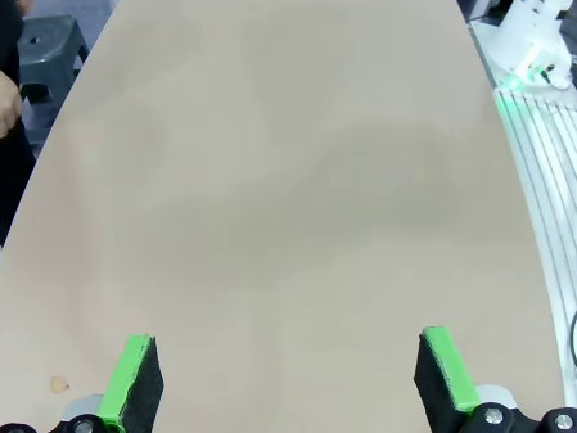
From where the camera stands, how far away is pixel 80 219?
0.46m

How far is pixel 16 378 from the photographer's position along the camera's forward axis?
0.36 m

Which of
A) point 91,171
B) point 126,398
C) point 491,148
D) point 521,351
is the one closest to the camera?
point 126,398

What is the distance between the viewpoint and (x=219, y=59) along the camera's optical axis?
61.3 centimetres

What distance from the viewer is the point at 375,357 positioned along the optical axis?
0.41 m

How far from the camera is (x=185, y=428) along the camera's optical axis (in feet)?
1.18

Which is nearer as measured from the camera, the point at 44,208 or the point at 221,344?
the point at 221,344

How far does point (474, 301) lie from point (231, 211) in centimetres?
27.2

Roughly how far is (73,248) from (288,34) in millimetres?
436

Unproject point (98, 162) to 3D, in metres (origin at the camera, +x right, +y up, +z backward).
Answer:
(-0.217, 0.062, -0.500)

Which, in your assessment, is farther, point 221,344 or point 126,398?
point 221,344

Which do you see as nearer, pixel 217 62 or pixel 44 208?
pixel 44 208

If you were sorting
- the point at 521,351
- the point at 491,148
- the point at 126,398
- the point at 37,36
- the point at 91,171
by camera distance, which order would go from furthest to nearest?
the point at 37,36 → the point at 491,148 → the point at 91,171 → the point at 521,351 → the point at 126,398

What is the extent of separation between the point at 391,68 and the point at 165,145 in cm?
34.3

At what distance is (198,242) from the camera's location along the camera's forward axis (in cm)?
45.9

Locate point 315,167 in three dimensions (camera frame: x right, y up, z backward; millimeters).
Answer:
(31, 55, -527)

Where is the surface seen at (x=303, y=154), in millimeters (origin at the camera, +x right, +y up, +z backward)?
(18, 71, -534)

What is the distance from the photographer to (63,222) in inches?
17.87

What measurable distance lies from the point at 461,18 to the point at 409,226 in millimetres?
486

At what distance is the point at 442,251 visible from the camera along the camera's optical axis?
0.48m

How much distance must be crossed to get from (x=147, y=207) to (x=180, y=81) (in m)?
0.20

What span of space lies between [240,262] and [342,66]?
1.103ft

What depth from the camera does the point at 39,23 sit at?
4.522 ft
